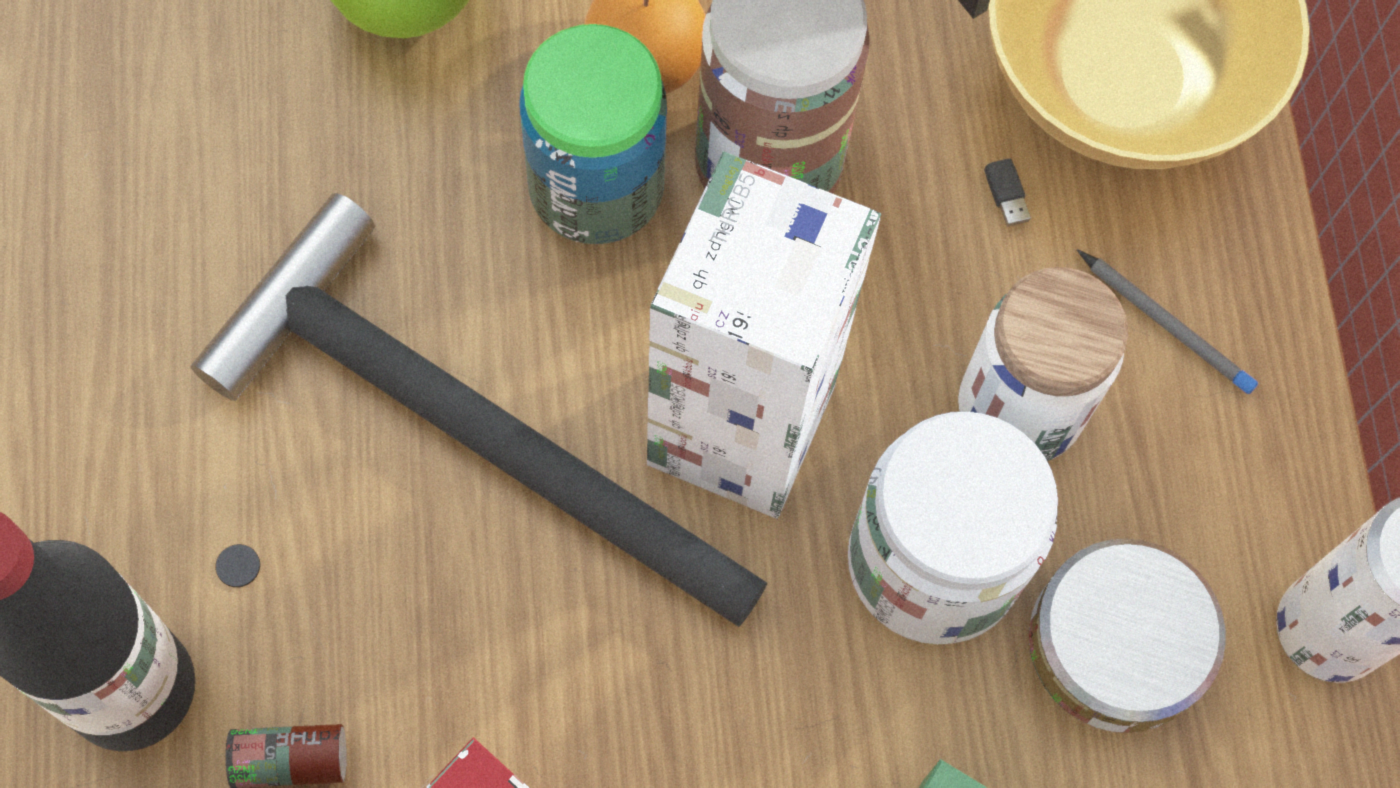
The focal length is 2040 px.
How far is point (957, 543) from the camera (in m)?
0.860
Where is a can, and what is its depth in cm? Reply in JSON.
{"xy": [1126, 635], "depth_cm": 92.0}
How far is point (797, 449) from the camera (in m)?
0.896
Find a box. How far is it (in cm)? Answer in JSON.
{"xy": [752, 331], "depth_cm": 78.7}
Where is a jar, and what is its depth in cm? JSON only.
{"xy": [952, 527], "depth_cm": 86.2}
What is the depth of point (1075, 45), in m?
1.060
